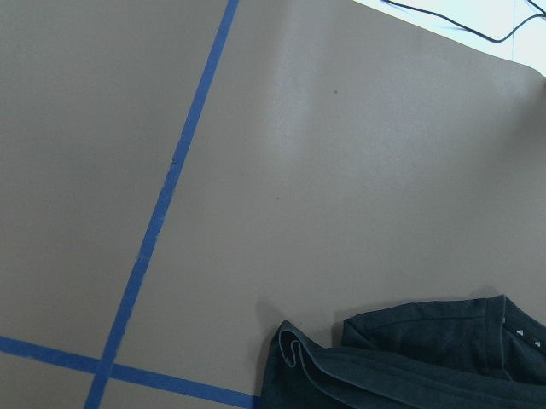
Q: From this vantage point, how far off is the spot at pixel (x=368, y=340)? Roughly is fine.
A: 33 centimeters
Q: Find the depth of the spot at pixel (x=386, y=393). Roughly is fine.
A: 32 centimeters
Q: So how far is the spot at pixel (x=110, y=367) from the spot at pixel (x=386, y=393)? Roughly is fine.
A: 21 centimeters
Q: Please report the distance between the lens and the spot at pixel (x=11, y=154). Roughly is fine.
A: 31 centimeters
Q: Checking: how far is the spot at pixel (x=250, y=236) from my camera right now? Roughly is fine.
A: 33 centimeters
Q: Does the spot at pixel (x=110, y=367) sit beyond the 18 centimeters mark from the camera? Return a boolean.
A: true
